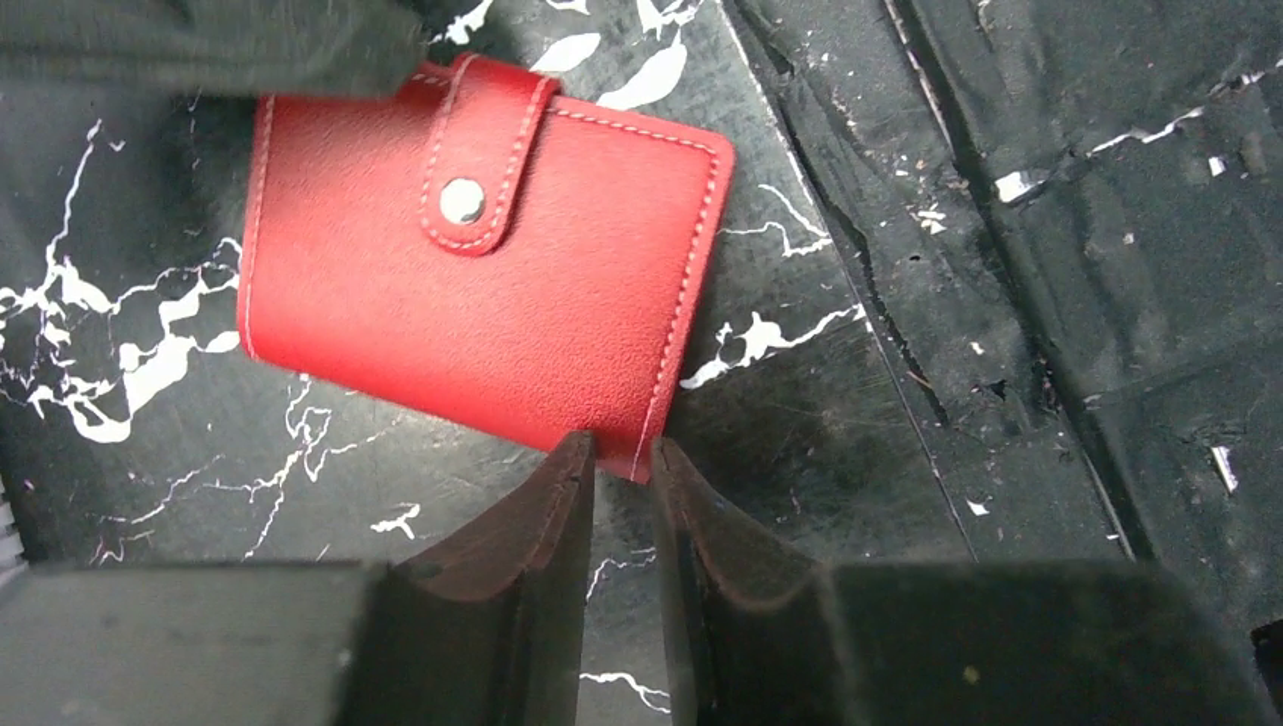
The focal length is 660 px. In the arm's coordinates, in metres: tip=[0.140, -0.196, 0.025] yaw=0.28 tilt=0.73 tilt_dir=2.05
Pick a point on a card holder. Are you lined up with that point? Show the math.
Card holder: at (501, 303)
Where the gripper would land if it went straight down: (619, 447)
Gap right in the image: about -0.026 m
Gap up in the image: about 0.032 m
Image right, in the arm's axes = (cos(yaw), sin(yaw)) = (cos(0.28), sin(0.28)) = (0.961, 0.276)
Image up, in the arm's axes = (-sin(yaw), cos(yaw)) = (-0.276, 0.961)
Move = gap right * image right + gap up * image up = -0.026 * (0.961, 0.276) + 0.032 * (-0.276, 0.961) = (-0.034, 0.024) m
Target = tip + move = (0.140, -0.196) + (-0.034, 0.024) = (0.106, -0.172) m
Length of the move = sqrt((-0.034)^2 + 0.024^2) = 0.042 m
Lined up (within 0.02 m)? 0.042 >= 0.02, so no
